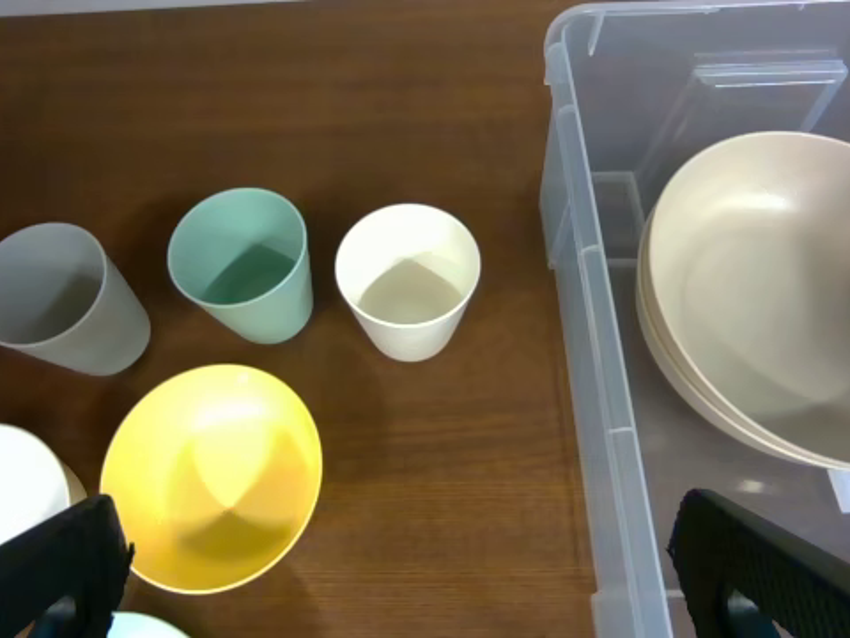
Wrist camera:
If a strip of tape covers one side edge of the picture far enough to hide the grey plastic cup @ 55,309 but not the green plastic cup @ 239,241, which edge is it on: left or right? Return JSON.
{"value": "left"}
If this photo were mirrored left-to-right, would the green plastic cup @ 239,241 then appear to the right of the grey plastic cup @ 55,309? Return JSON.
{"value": "no"}
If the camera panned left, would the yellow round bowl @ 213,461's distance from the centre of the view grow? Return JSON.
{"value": "no"}
